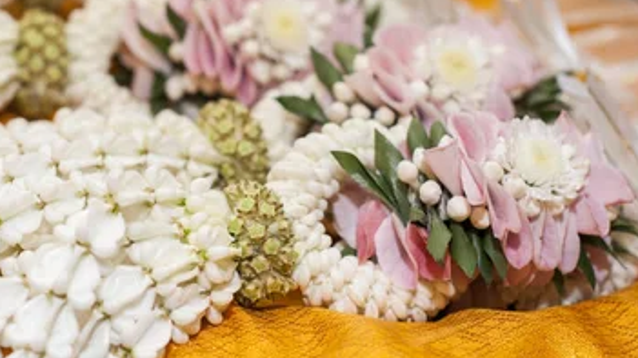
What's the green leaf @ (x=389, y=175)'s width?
Probably around 0.7cm.
